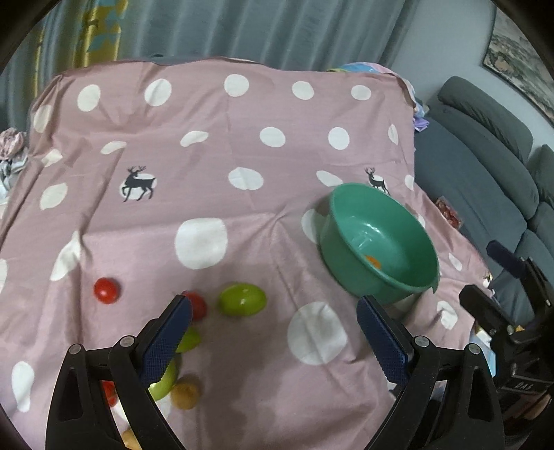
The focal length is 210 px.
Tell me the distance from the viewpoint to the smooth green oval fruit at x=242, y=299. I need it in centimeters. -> 19.9cm
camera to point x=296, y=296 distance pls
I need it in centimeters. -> 23.4cm
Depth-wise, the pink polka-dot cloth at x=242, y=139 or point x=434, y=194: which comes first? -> the pink polka-dot cloth at x=242, y=139
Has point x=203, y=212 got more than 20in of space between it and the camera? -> nope
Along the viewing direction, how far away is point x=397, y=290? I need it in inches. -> 8.5in
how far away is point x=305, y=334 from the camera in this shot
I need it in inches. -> 8.4in
